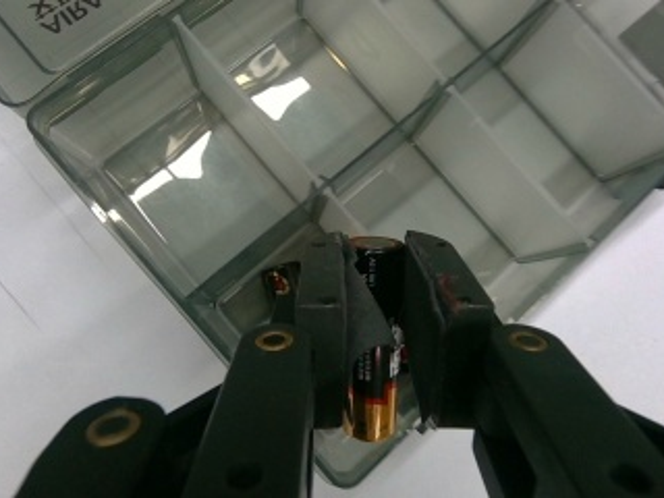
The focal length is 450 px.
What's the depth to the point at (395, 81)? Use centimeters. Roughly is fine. 15 cm.
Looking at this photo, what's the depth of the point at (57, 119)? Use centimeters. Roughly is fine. 12 cm.
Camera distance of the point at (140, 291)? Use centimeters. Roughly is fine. 15 cm.
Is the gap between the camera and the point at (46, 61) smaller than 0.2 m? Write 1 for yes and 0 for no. 1
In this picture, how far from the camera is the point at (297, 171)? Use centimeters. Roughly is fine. 13 cm.
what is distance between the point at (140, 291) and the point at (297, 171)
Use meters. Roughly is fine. 0.07 m.
